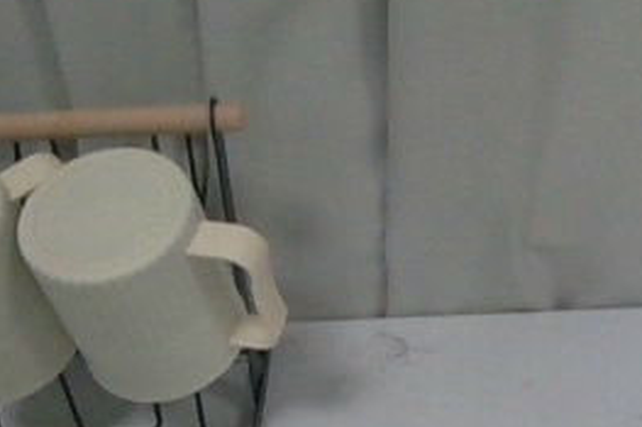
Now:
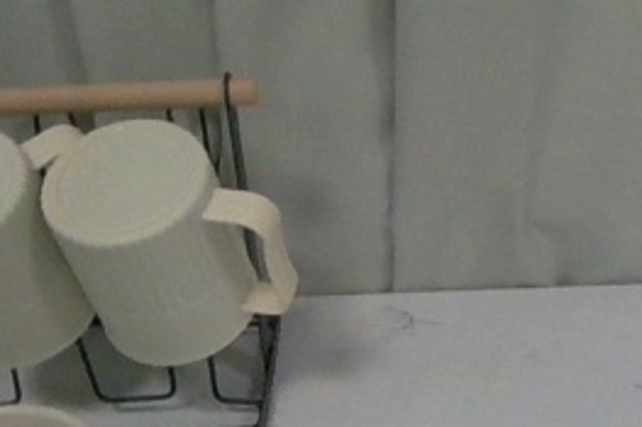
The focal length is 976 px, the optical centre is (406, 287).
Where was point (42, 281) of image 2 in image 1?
[20, 317]
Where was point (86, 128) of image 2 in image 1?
[67, 155]
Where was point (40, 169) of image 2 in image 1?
[17, 200]
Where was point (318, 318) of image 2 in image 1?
[310, 345]
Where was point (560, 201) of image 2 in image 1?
[558, 224]
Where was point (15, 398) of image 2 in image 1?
out of view
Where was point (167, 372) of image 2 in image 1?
[152, 407]
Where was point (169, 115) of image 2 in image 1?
[154, 142]
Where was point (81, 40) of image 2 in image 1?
[62, 62]
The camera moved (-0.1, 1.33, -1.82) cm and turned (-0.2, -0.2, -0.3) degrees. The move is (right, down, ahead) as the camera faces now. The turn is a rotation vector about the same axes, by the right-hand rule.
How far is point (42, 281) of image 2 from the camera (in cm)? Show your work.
Match in image 1: (20, 317)
Lens distortion: small
Without the rotation = (20, 317) rotated by (0.2, 0.2, 0.3) degrees = (24, 312)
Disparity in y = 312 − 281 = 31 px
Pixels from centre = 312 − 287 = 25 px
Depth = (focal length × move down − pixels from centre × move ahead) / disparity = (976 × 1.33 − 25 × (-1.82)) / 31 = (1298.08 − (-45.5)) / 31 = 1343.58 / 31 = 43.3 cm
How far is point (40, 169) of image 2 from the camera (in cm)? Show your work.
Match in image 1: (17, 200)
Lens distortion: small
Without the rotation = (17, 200) rotated by (0.2, 0.2, 0.3) degrees = (21, 195)
Disparity in y = 195 − 169 = 26 px
Pixels from centre = 195 − 287 = -92 px
Depth = (focal length × move down − pixels from centre × move ahead) / disparity = (976 × 1.33 − (-92) × (-1.82)) / 26 = (1298.08 − 167.44) / 26 = 1130.64 / 26 = 43.5 cm
